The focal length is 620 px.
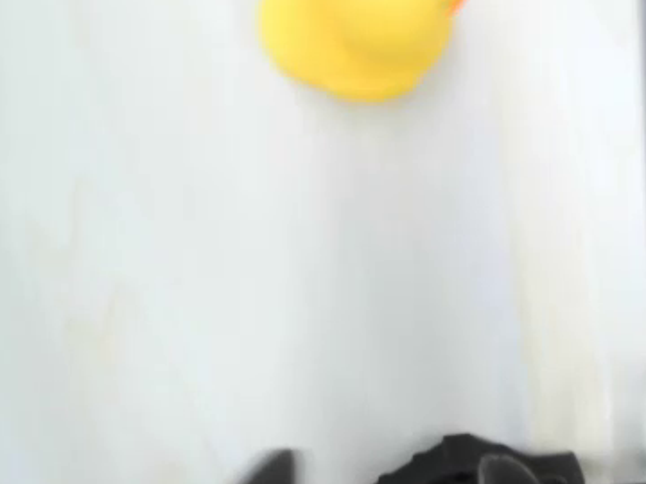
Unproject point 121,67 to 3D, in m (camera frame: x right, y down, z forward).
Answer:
(-0.073, -0.063, 0.237)

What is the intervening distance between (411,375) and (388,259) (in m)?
0.046

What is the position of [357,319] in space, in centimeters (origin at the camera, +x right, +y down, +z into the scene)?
(1.3, 3.0, 23.4)

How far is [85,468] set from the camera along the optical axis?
24.6cm

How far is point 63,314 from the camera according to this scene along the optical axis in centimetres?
24.3

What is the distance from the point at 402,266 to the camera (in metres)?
0.232

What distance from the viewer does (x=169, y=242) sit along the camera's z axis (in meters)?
0.240

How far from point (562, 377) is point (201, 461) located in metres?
0.144

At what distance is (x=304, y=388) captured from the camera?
0.776ft

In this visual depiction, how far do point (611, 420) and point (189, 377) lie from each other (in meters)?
0.163

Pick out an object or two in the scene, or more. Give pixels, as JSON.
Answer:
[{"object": "yellow duck", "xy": [359, 8]}]

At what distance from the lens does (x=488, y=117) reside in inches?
8.99

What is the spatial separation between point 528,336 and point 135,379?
15.2 cm

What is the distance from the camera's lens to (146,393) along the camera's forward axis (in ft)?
0.798

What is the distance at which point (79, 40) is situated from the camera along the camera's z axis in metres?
0.236
